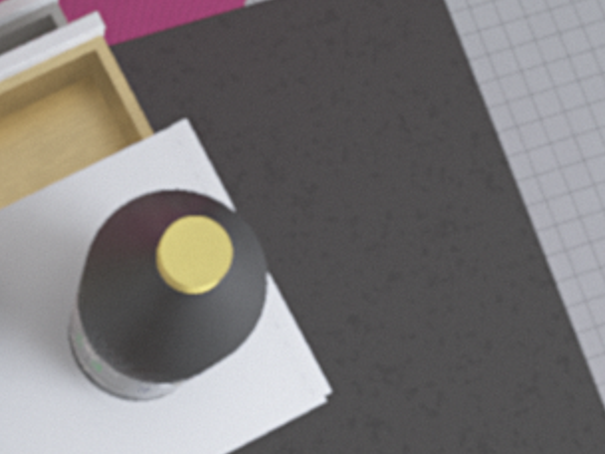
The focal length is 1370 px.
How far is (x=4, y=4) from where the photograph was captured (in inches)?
39.52

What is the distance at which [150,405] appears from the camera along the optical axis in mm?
864

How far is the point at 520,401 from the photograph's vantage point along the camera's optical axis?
1319mm

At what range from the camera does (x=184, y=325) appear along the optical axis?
1.999 ft

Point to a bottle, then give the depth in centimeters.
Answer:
(166, 293), 59.4 centimeters

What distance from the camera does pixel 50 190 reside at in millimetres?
877

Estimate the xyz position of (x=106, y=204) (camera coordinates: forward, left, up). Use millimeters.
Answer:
(882, 127, 15)

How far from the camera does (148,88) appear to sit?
1.305 m

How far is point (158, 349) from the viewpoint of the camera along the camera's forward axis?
62.5cm

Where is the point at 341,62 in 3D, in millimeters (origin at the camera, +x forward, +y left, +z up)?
(1347, -37, 160)

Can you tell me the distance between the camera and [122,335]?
627mm
